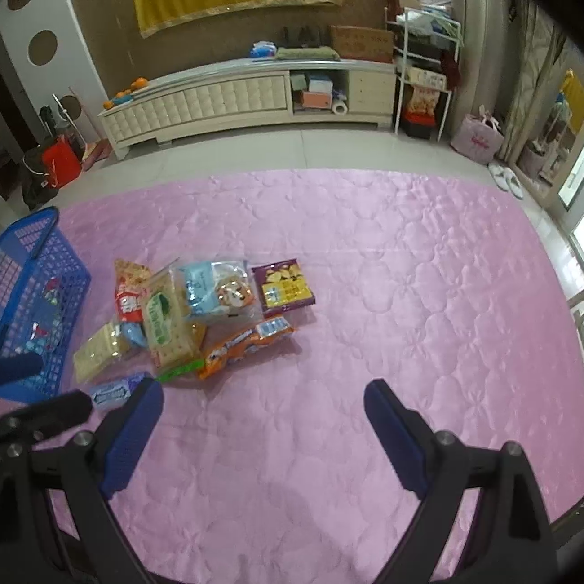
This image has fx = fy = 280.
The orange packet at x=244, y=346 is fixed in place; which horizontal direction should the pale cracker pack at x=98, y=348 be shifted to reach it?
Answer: right
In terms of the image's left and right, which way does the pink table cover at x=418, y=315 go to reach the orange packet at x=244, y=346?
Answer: left
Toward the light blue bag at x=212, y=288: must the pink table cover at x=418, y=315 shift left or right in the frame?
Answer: left
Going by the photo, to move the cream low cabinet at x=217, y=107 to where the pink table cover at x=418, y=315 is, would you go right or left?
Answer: right
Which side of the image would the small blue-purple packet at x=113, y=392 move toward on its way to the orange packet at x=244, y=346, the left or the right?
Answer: right
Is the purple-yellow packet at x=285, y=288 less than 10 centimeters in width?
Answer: yes
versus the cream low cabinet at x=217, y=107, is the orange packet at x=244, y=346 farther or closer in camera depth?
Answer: closer
